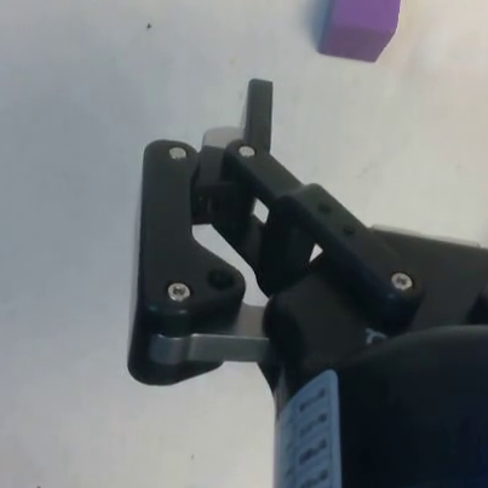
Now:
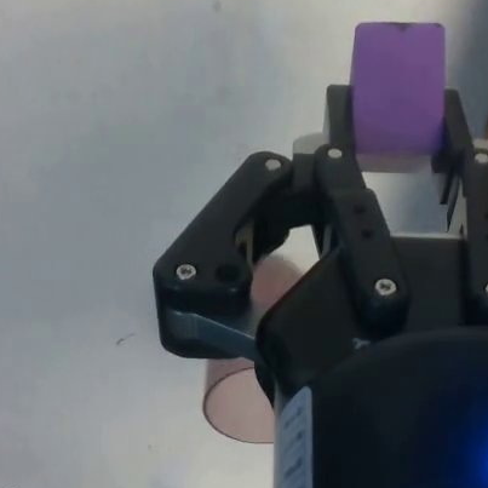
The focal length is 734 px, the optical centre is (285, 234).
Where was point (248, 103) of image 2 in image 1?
[393, 123]
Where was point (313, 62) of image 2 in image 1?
[468, 91]
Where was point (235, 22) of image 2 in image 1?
[404, 41]
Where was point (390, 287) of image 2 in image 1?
moved
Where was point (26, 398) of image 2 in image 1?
[82, 393]
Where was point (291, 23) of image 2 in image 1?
[458, 50]
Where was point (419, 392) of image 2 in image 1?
on the gripper
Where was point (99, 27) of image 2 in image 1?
[269, 28]
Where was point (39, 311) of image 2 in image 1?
[122, 305]
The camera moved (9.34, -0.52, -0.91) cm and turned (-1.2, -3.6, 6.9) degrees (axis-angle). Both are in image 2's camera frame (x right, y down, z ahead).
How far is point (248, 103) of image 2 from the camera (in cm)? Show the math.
In image 1: (393, 123)
Lens distortion: small
Without the rotation = (393, 123) rotated by (1.2, 3.6, -6.9) degrees = (426, 91)
Shift in x = 426 − 248 = 178 px
Pixels from centre = 426 − 285 = 141 px
Depth = (focal length × move right − pixels from centre × move ahead) / shift = (734 × 9.34 − 141 × (-0.91)) / 178 = (6855.56 − (-128.31)) / 178 = 6983.87 / 178 = 39.2 cm
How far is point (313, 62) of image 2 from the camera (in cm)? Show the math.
In image 1: (468, 91)
Lens distortion: small
Without the rotation = (468, 91) rotated by (1.2, 3.6, -6.9) degrees = (499, 48)
Shift in x = 499 − 313 = 186 px
Pixels from centre = 499 − 285 = 214 px
Depth = (focal length × move right − pixels from centre × move ahead) / shift = (734 × 9.34 − 214 × (-0.91)) / 186 = (6855.56 − (-194.74)) / 186 = 7050.3 / 186 = 37.9 cm
